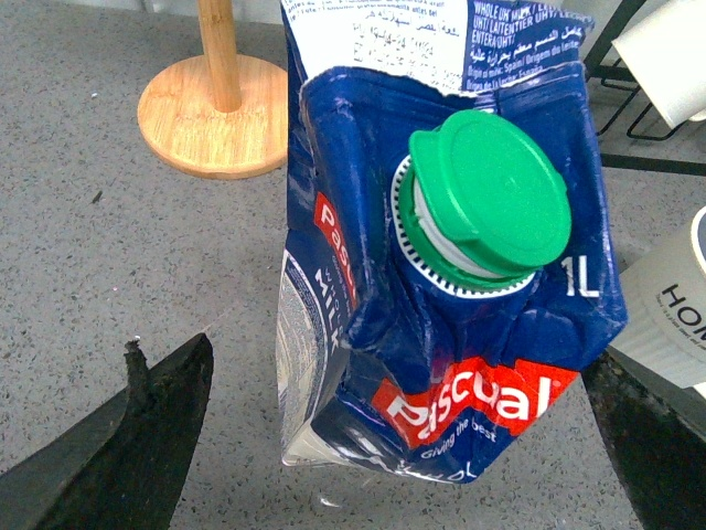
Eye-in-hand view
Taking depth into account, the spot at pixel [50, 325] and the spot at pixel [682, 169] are 51.0 cm apart.
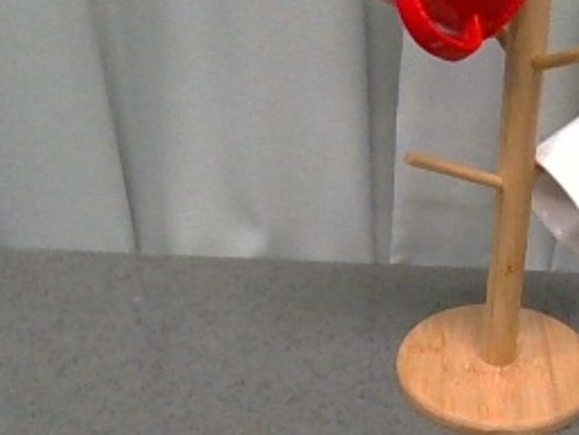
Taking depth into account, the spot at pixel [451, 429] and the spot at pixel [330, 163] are 23.3 cm apart.
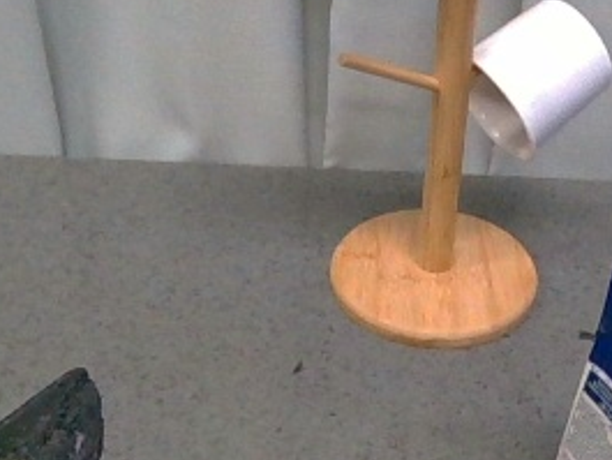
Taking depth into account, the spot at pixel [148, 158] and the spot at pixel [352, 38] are 18.9 cm apart.
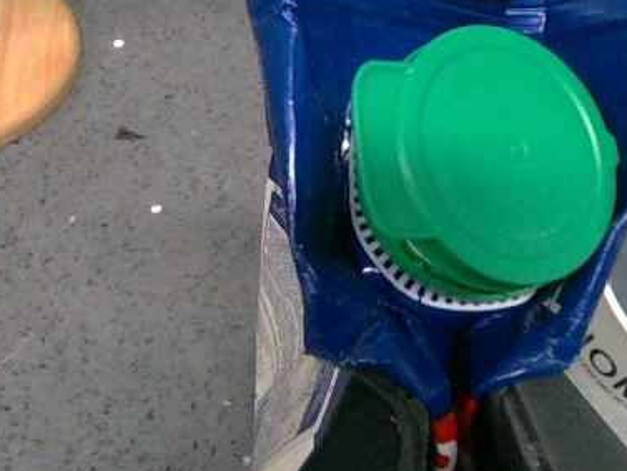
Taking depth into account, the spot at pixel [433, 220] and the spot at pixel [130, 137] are 28.1 cm apart.
